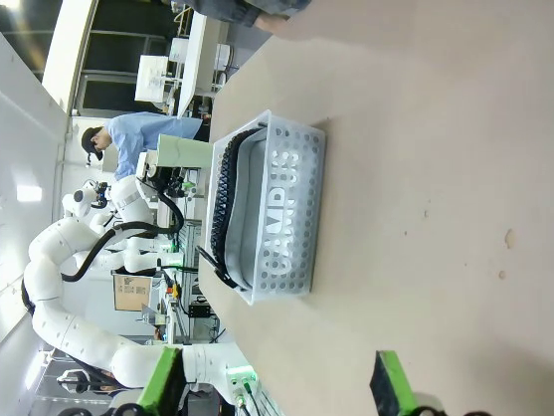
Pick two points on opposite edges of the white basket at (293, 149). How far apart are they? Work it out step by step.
Actual size ≈ 20.0 cm
Edge pixels: (254, 302), (272, 115)
Size in the image = √((272 − 254)² + (302 − 115)²) = 188 px
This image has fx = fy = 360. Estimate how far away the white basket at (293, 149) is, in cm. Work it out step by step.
Depth = focal length × actual size / size in the image = 360 × 20.0 / 188 = 38.3 cm
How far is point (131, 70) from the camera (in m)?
4.10
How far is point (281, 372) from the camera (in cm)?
55.3
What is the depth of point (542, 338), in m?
0.15
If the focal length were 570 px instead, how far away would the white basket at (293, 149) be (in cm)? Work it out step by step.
Depth = focal length × actual size / size in the image = 570 × 20.0 / 188 = 60.6 cm
